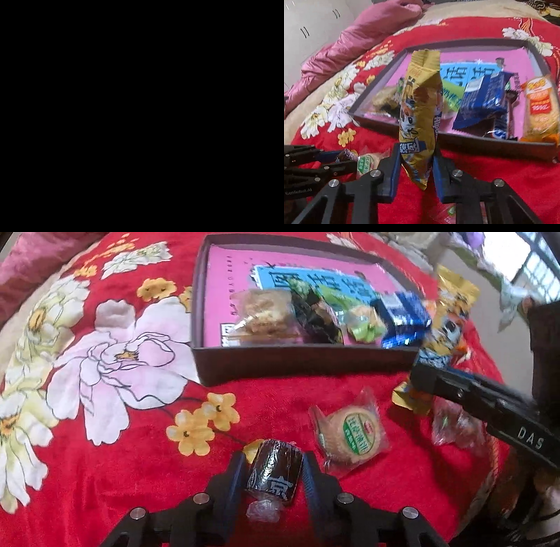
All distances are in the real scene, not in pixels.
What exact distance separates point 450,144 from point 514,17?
60.2 centimetres

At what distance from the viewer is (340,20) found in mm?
1910

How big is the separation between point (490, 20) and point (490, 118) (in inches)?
18.67

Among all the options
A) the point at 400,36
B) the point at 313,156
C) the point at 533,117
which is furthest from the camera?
the point at 400,36

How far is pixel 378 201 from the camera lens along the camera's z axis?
6.3 cm

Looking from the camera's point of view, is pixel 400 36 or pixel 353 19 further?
pixel 353 19

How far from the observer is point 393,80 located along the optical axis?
28.5 centimetres

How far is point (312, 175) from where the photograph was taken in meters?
0.11

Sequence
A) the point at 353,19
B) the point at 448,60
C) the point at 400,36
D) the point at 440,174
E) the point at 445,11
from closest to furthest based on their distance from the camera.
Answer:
the point at 440,174
the point at 448,60
the point at 400,36
the point at 445,11
the point at 353,19

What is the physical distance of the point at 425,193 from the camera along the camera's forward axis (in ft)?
0.41

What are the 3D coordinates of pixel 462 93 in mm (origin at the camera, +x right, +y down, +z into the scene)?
(56, -25, 185)

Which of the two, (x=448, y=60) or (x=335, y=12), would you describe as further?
(x=335, y=12)

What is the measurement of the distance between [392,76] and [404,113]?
0.23 metres

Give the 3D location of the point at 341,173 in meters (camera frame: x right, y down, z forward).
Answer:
(-0.104, 0.081, 0.145)

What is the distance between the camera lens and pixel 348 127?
0.709ft

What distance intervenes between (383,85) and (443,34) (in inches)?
10.53

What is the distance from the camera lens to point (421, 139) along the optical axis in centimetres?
9.0

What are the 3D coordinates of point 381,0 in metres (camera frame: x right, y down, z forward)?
(-0.656, -1.855, 1.665)

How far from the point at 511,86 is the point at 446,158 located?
5.90 inches

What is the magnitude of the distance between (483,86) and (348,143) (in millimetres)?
214

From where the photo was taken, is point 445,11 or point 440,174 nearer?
point 440,174

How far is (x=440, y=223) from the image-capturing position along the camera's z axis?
0.10 metres

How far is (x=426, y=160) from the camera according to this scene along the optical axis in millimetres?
100
